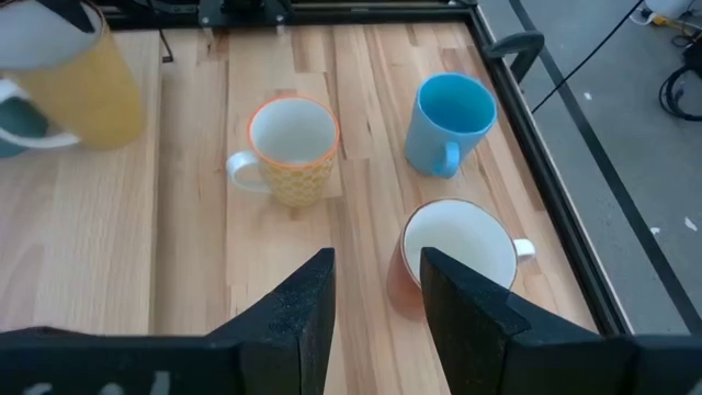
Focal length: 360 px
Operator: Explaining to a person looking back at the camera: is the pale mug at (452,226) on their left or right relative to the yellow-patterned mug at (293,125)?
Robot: Left
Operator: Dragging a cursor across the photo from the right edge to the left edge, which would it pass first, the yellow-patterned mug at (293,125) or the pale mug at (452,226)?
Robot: The pale mug
